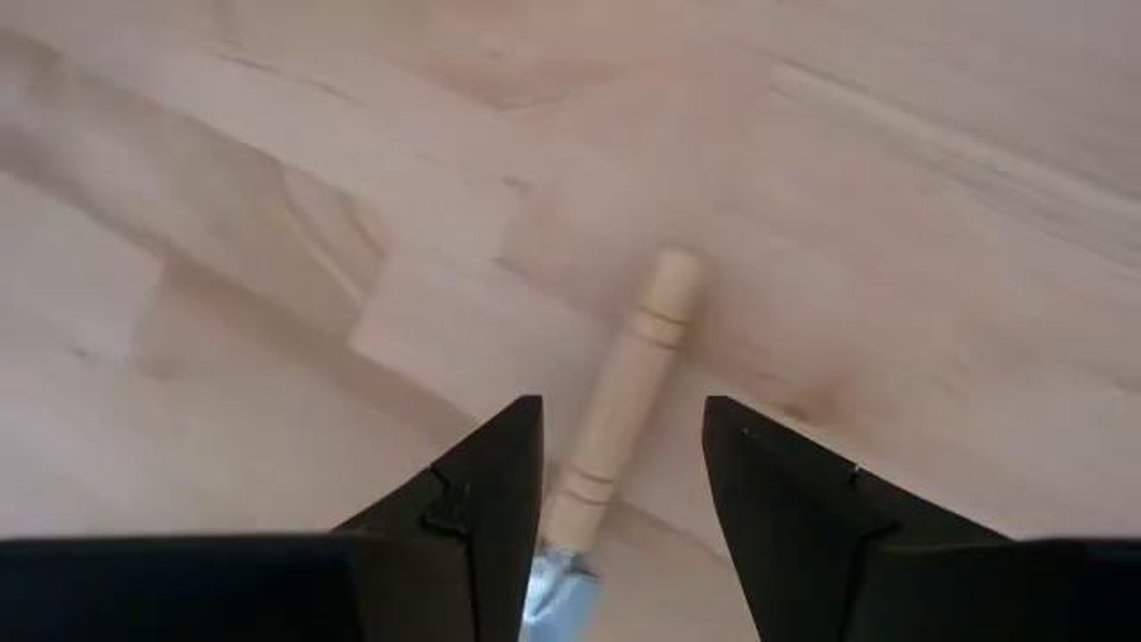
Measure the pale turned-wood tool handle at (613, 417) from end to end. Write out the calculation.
True size ~ 9.4 cm
Edge pixels: (557, 546), (687, 253)
Apparent size = sqrt((687 - 557)**2 + (546 - 253)**2) = 321 px
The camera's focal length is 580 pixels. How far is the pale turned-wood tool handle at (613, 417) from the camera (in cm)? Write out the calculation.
Distance = focal length * true size / apparent size = 580 * 9.4 / 321 = 17.0 cm
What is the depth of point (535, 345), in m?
0.184
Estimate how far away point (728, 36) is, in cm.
17.5
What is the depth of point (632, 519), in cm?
17.8
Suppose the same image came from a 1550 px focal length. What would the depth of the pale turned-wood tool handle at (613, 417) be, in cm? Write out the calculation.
Distance = focal length * true size / apparent size = 1550 * 9.4 / 321 = 45.4 cm
